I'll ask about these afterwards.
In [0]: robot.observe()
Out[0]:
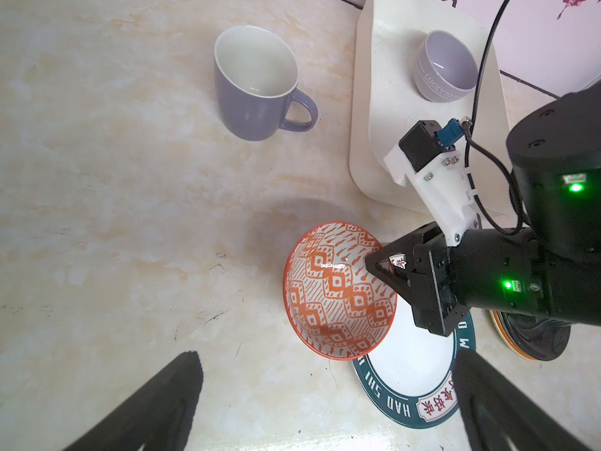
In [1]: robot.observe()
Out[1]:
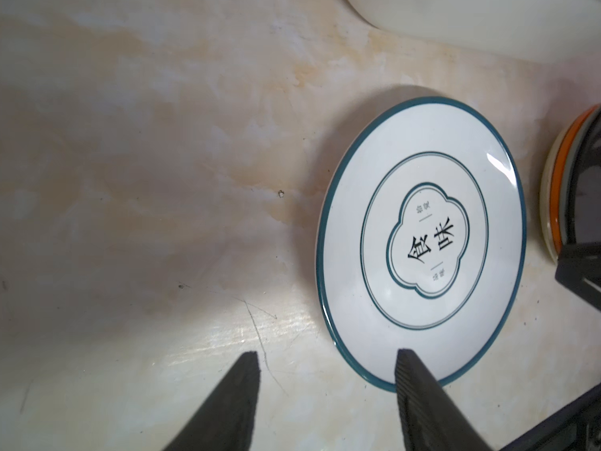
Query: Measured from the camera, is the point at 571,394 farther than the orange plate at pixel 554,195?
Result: yes
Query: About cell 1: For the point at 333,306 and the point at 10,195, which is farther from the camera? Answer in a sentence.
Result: Of the point at 333,306 and the point at 10,195, the more remote from the camera is the point at 333,306.
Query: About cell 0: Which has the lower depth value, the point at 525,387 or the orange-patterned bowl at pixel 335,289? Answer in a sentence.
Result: Of the point at 525,387 and the orange-patterned bowl at pixel 335,289, the camera is closer to the orange-patterned bowl at pixel 335,289.
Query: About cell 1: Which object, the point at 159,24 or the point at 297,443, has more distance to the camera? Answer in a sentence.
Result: Between the point at 159,24 and the point at 297,443, the more distant from the lens is the point at 297,443.
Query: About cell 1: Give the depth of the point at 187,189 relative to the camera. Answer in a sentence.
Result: The depth of the point at 187,189 is 0.136 meters.
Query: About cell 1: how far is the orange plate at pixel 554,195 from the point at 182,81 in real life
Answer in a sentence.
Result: The orange plate at pixel 554,195 lies at a distance from the point at 182,81 of about 0.277 meters.
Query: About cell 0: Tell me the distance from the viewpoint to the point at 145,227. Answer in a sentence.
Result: Along the camera's viewing axis, the point at 145,227 is 0.289 meters out.
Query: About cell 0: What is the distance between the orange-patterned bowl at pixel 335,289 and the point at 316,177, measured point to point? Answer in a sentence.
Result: The distance from the orange-patterned bowl at pixel 335,289 to the point at 316,177 is 0.146 meters.
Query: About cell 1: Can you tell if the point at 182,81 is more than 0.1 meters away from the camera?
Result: yes
